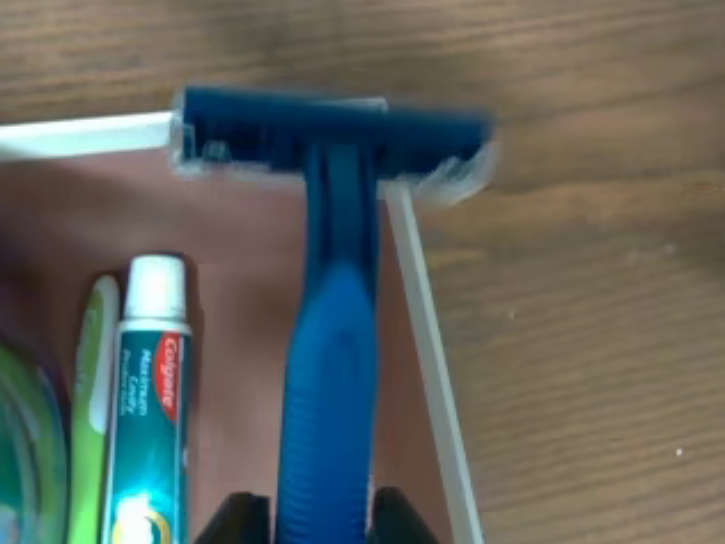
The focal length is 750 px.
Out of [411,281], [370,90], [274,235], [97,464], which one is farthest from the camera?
[370,90]

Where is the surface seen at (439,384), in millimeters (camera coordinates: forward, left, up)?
(138, -14, -21)

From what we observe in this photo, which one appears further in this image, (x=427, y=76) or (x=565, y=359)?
(x=427, y=76)

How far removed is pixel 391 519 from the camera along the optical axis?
84mm

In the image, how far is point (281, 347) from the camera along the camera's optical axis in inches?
8.98

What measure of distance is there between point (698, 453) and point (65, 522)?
186 millimetres

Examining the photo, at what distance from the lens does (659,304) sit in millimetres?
250

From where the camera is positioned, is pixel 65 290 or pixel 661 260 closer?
pixel 65 290

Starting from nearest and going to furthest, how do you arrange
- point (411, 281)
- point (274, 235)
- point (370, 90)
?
point (411, 281)
point (274, 235)
point (370, 90)

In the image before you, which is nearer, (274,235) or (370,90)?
(274,235)

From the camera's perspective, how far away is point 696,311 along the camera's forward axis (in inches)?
9.88

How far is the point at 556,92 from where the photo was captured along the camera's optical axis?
272mm

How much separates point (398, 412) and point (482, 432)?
67mm

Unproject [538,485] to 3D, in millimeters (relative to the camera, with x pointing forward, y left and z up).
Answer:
(226, -51, -63)

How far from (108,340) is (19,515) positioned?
0.213 feet

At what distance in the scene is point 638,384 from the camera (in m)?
0.240

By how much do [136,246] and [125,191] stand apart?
0.037 metres

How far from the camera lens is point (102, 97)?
248 millimetres

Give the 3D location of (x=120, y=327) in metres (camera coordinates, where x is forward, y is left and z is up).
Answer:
(0.205, 0.068, -0.015)

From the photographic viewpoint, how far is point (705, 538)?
22.7 centimetres

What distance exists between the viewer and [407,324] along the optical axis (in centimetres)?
15.0

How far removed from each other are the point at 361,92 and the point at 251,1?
54mm

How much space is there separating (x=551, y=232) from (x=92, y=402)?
15.5cm
